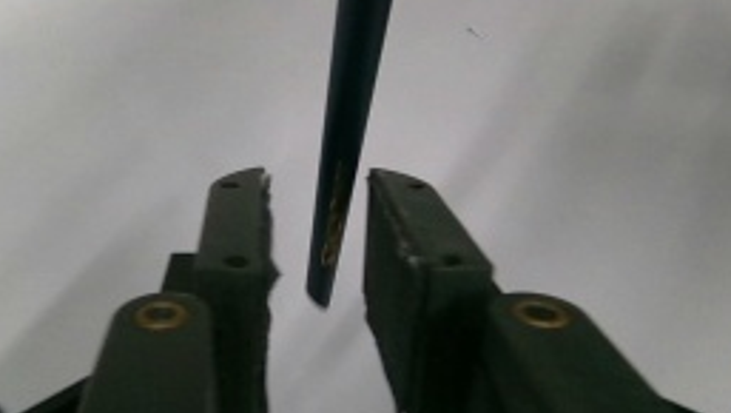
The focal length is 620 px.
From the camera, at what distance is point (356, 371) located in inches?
5.84

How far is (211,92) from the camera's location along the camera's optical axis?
16.3cm

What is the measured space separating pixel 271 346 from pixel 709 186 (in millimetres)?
157

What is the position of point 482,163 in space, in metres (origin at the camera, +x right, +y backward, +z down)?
(0.033, -0.187, -0.012)

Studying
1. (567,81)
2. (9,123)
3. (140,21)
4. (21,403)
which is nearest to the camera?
(21,403)

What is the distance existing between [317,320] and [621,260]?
3.78 inches

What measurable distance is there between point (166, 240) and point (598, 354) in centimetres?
10.3

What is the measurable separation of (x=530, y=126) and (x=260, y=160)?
88 mm

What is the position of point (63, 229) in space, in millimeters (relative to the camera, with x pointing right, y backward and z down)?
(-70, -135, 5)

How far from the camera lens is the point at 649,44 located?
236mm

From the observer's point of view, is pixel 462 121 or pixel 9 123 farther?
pixel 462 121

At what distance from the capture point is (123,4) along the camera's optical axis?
0.539 feet

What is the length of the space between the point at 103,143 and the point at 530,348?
0.117 m

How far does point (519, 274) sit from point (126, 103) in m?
0.115

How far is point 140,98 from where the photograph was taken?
6.10 inches

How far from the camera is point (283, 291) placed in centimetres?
14.9

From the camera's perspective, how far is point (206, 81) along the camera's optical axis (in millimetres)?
164

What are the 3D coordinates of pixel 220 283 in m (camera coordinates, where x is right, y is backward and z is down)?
(-0.018, -0.076, 0.010)

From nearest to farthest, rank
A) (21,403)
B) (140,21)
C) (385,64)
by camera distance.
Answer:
(21,403), (140,21), (385,64)

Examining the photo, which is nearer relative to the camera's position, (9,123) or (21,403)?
(21,403)

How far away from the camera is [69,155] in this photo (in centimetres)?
14.2

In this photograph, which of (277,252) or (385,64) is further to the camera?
(385,64)

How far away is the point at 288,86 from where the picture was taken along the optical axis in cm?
17.3
